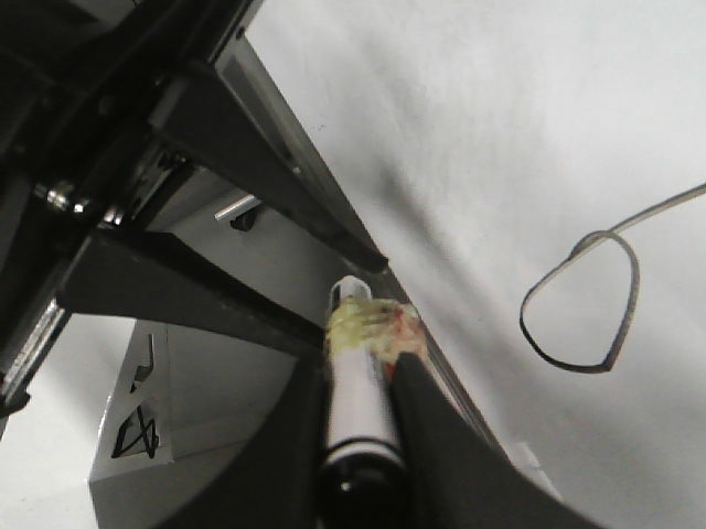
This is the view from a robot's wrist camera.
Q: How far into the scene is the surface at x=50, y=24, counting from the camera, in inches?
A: 5.3 inches
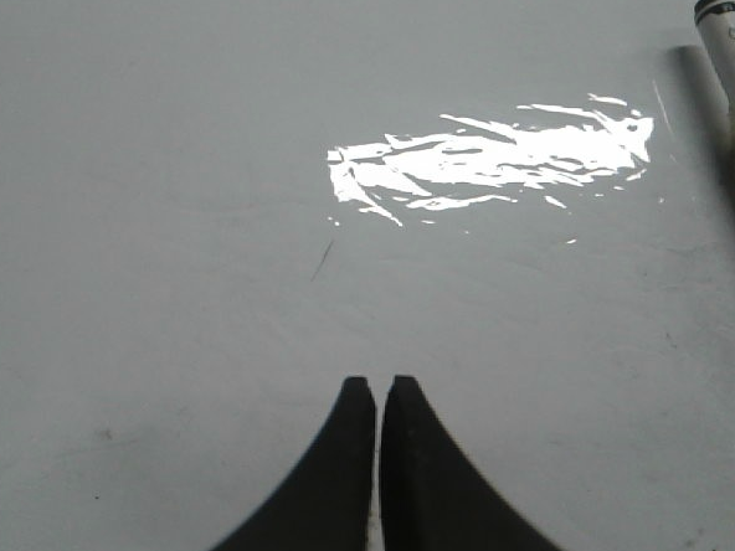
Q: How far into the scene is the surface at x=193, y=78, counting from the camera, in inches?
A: 9.6 inches
